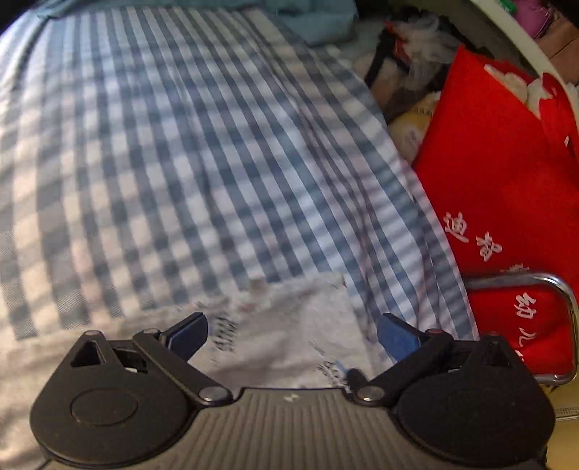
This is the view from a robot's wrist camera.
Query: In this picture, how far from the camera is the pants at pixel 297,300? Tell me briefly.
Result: Depth: 26.6 cm.
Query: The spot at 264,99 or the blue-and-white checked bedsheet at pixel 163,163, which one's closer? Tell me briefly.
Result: The blue-and-white checked bedsheet at pixel 163,163 is the nearer one.
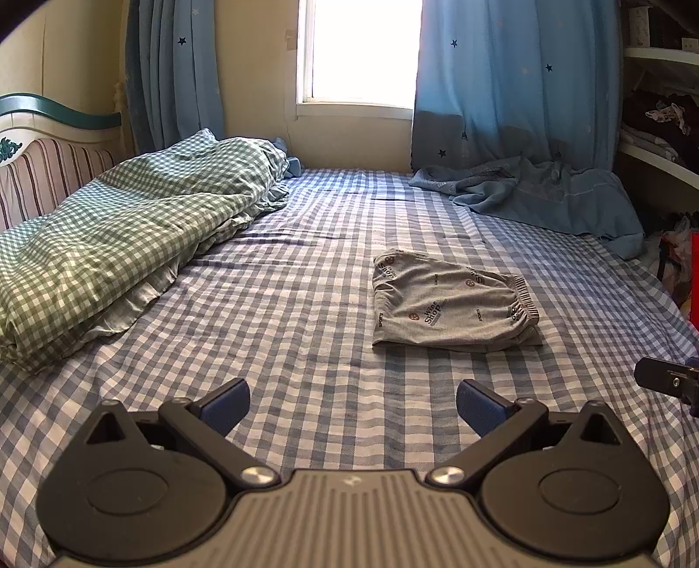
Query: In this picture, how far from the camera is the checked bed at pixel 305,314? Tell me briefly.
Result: Depth: 51.5 cm.
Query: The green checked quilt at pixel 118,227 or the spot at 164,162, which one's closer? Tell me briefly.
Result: The green checked quilt at pixel 118,227 is the nearer one.
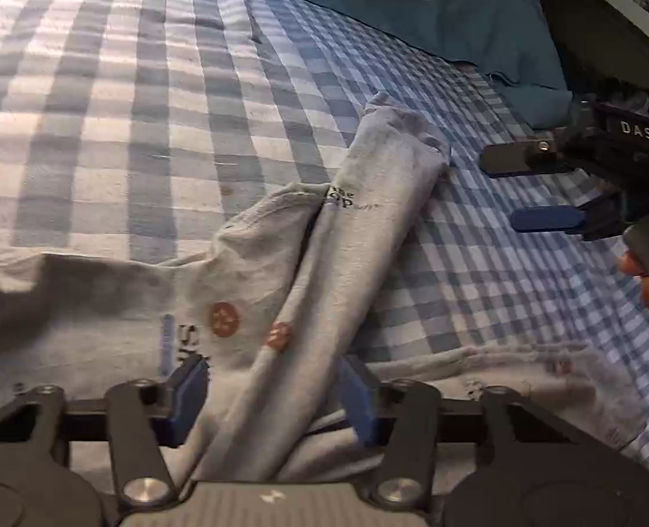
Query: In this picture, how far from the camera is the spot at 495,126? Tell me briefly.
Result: Depth: 59.3 cm.
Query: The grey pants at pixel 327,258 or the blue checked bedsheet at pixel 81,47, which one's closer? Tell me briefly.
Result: The grey pants is the nearer one.
